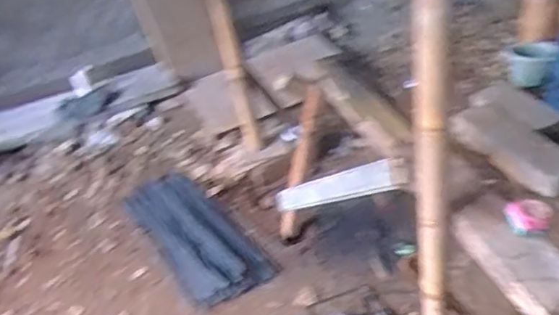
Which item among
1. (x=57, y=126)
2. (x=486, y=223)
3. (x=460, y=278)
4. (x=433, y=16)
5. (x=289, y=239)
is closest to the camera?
(x=433, y=16)

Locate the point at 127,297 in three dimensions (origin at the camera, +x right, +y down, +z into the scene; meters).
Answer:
(-0.511, 0.476, 1.986)

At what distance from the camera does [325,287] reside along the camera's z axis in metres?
1.867

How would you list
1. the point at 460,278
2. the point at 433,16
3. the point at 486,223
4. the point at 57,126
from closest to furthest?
the point at 433,16 → the point at 486,223 → the point at 460,278 → the point at 57,126

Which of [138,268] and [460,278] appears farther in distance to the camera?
[138,268]

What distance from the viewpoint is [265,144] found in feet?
7.652

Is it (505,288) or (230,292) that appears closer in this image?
(505,288)

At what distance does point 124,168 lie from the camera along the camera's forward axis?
8.582 ft

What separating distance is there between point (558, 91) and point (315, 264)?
1.423 metres

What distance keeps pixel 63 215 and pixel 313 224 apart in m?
1.031

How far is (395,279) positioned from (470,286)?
24.4 centimetres

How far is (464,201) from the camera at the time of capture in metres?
1.173

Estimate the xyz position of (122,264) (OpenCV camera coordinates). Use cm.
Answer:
(-55.7, 38.4, 209.2)

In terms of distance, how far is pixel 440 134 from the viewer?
1019 millimetres

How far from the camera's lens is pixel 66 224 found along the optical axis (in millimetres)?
2328

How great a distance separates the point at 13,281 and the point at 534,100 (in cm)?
233.5

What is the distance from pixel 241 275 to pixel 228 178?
0.512 meters

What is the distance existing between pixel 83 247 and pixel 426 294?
4.634 ft

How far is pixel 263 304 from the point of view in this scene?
1.849 meters

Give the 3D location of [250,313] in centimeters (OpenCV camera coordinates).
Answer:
(-9.1, 49.9, 182.1)

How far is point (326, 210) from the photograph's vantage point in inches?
82.12

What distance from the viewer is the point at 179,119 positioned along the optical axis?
281.1 cm
